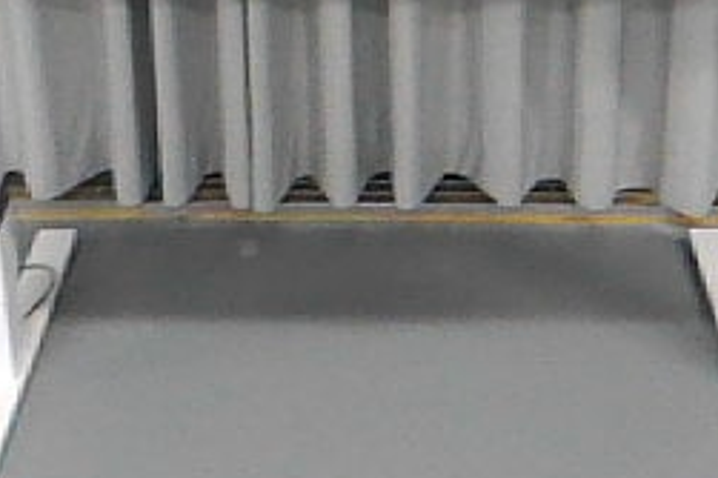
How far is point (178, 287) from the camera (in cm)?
220.1
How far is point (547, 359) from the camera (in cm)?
206.0
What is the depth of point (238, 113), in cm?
227.9
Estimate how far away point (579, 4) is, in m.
2.21
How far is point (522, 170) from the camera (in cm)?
231.9
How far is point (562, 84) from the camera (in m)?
2.30
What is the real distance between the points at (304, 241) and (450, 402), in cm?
48.7
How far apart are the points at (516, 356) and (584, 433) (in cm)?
16.4
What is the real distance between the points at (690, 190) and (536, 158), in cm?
25.6
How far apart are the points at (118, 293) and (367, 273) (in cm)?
39.2
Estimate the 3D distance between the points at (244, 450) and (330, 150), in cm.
59.1
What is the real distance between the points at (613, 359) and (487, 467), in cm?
28.7
